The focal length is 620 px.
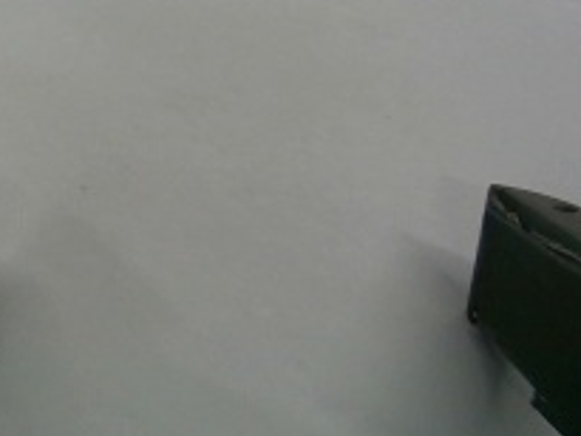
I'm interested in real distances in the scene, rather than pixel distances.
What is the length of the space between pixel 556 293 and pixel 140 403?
2.44 inches

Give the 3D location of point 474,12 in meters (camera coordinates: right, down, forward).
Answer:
(0.042, -0.048, 0.150)

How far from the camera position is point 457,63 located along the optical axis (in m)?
0.142

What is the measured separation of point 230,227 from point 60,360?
38 millimetres

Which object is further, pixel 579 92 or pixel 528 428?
pixel 579 92

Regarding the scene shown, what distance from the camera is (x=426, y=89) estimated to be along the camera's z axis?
13.8 cm

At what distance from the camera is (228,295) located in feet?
0.358

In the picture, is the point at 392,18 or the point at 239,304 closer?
the point at 239,304

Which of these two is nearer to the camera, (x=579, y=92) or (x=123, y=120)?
(x=123, y=120)

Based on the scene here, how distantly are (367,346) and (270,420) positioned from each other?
0.83 inches

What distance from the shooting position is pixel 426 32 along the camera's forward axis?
0.145 m

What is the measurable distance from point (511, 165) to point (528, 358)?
0.184 ft

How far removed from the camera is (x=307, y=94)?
0.131m

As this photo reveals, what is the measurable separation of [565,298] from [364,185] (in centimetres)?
5.0

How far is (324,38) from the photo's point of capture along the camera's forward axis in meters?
0.138

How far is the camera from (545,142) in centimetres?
13.8

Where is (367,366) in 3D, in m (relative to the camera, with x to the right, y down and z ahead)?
(0.012, 0.025, 0.110)

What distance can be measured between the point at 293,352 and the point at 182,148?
0.143ft

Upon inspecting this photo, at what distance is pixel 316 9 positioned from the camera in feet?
0.462

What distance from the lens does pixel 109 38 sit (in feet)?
0.416

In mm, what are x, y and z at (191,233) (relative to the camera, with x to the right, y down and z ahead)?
(-18, 3, 112)
